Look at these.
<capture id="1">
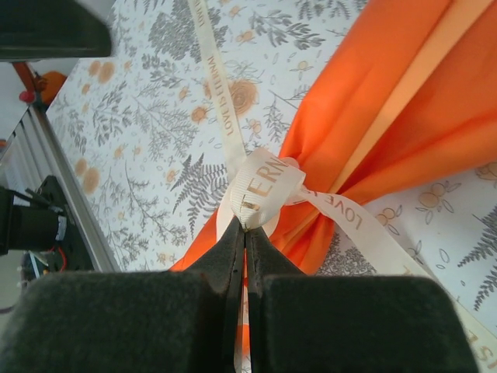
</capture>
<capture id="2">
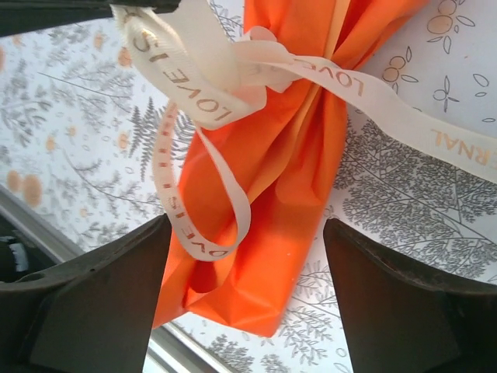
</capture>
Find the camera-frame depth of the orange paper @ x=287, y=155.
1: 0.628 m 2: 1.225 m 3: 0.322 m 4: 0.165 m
4
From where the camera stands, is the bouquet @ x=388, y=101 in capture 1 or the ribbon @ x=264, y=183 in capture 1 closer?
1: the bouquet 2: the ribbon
2
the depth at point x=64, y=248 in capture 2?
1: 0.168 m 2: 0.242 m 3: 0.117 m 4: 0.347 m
4
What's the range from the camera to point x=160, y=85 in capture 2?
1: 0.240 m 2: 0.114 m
2
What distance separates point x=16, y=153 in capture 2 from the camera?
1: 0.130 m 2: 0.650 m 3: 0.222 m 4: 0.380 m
4
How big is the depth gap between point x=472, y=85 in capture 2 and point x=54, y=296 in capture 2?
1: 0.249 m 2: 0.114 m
2
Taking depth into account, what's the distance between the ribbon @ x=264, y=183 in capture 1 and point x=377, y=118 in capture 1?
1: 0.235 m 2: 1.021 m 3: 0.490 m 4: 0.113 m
4
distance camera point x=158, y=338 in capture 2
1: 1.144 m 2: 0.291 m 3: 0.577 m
2
